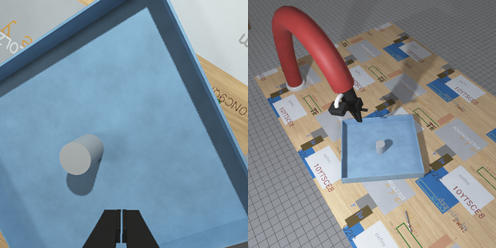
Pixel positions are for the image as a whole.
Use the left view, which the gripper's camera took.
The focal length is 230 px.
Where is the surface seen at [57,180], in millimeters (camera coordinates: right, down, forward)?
(-85, 73, 301)

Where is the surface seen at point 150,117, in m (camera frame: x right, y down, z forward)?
(0.029, -0.008, 0.263)

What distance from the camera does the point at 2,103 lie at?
0.301 m

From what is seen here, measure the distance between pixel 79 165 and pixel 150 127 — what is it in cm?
8.8

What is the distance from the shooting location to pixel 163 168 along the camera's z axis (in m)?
0.269

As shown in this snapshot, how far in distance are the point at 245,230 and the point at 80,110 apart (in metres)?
0.218

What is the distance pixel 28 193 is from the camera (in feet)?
1.030

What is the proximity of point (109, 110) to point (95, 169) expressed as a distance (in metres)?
0.076

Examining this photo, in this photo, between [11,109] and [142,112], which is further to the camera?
[11,109]

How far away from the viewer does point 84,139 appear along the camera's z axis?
253 mm

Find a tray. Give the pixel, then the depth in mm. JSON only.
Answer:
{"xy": [138, 124], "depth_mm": 267}

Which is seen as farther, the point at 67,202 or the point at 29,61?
the point at 67,202

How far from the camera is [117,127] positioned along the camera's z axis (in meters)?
0.273

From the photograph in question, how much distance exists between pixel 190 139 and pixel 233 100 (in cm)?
5.9

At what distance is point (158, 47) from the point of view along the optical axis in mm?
250

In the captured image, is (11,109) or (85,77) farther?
(11,109)

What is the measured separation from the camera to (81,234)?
0.306 m

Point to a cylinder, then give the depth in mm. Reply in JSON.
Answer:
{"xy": [81, 154], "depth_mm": 239}

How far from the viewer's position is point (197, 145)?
25.7cm
